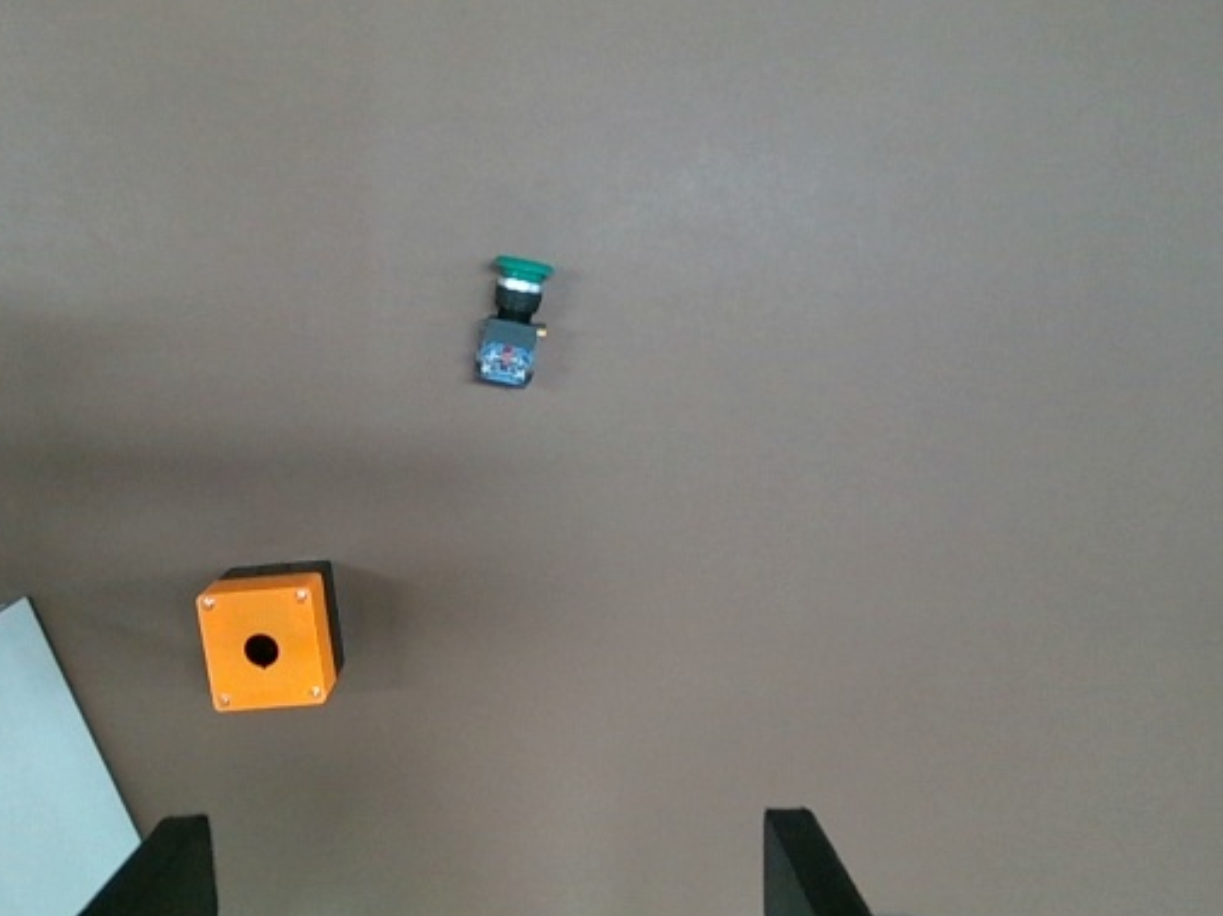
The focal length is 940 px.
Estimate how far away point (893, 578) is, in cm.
64.4
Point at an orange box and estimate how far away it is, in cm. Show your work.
Position in the image: (269, 622)
Endpoints: (204, 644), (338, 629)
Size in the image = √((338 - 204)² + (644 - 629)²) = 135 px
Actual size ≈ 8.4 cm
Depth = focal length · actual size / size in the image = 940 · 8.4 / 135 = 58.5 cm
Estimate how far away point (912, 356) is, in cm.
61.3
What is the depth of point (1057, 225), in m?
0.597
